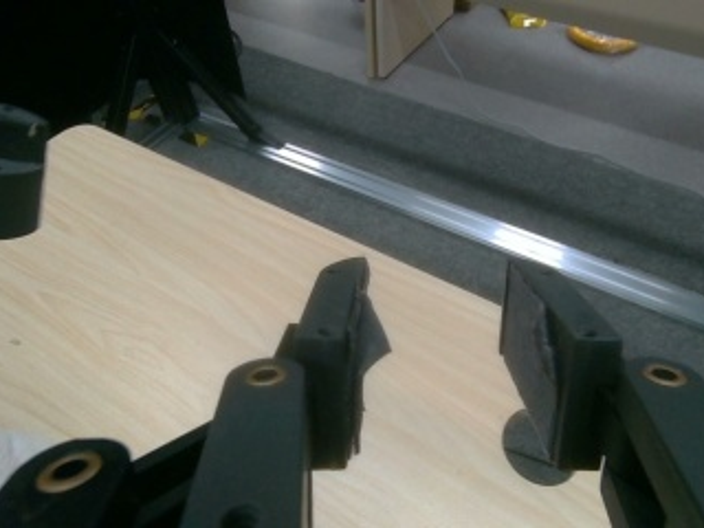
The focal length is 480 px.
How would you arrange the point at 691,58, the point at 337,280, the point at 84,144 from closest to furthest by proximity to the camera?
1. the point at 337,280
2. the point at 84,144
3. the point at 691,58

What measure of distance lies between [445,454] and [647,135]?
1489mm

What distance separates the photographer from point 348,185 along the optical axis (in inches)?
51.31

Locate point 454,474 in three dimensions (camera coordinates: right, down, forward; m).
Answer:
(0.063, 0.129, 0.289)

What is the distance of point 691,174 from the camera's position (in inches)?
50.57

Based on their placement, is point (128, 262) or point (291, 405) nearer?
point (291, 405)

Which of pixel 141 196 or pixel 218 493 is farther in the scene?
pixel 141 196

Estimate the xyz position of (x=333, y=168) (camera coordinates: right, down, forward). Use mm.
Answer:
(-49, -268, 1351)

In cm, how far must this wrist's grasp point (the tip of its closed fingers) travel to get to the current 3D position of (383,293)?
26.4

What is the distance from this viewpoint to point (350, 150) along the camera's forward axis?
143.3 cm

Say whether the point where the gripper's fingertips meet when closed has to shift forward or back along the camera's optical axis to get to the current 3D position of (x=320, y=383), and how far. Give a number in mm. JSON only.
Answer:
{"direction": "back", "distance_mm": 38}

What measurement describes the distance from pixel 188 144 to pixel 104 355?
1.261 meters

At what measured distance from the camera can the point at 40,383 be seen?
13.78 inches

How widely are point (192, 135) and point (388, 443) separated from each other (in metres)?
1.414

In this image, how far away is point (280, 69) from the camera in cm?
172.4

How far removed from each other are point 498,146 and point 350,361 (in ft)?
4.757

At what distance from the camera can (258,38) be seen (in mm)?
1867

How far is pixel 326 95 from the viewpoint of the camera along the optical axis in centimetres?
161.0

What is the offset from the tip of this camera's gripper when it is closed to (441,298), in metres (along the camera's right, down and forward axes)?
(0.052, 0.020, 0.256)

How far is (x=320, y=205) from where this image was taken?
129.2cm

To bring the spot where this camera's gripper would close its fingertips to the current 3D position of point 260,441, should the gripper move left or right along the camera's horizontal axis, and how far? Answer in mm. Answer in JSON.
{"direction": "left", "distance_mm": 28}

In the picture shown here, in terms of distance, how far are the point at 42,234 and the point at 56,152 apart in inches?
4.46

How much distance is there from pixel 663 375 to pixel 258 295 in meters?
0.337

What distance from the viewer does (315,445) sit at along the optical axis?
75 millimetres

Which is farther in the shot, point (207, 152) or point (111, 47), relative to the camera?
point (207, 152)

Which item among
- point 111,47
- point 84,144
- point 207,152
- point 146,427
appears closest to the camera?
point 146,427

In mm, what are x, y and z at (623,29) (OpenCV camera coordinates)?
(687, -594, 1149)
